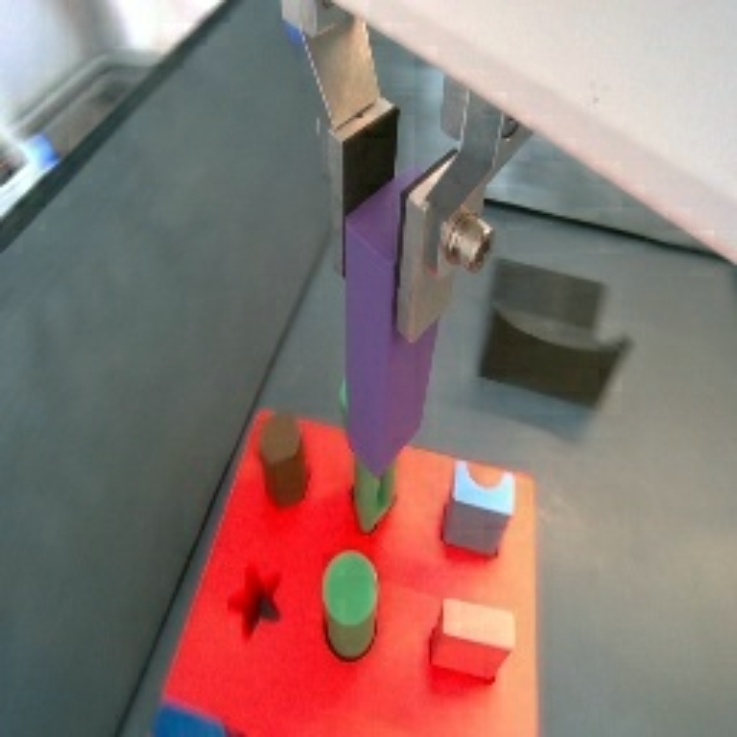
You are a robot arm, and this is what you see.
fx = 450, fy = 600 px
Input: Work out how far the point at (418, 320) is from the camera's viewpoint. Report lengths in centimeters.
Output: approx. 13.4 centimeters
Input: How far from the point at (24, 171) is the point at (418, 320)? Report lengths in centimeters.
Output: approx. 50.7 centimeters
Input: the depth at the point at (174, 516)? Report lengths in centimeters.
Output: approx. 36.7 centimeters
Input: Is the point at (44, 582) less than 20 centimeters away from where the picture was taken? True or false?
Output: false
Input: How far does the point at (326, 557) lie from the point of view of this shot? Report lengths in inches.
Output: approx. 12.8 inches
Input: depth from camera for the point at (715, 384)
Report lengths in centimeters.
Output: approx. 46.0 centimeters
